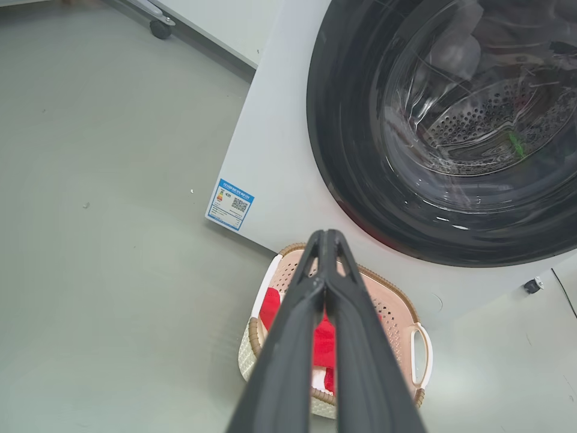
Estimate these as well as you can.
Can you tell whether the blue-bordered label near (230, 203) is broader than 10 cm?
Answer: No.
